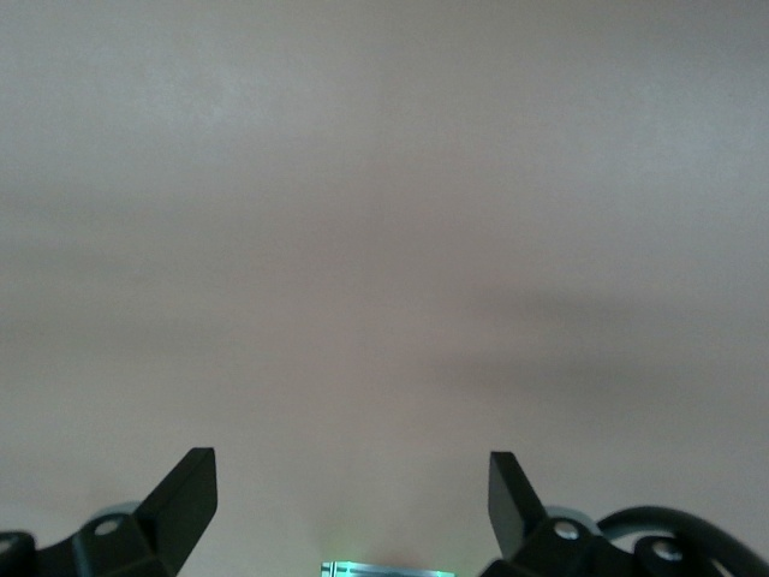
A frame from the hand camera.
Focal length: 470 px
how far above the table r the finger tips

40.2 cm

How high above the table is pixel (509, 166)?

0.0 cm

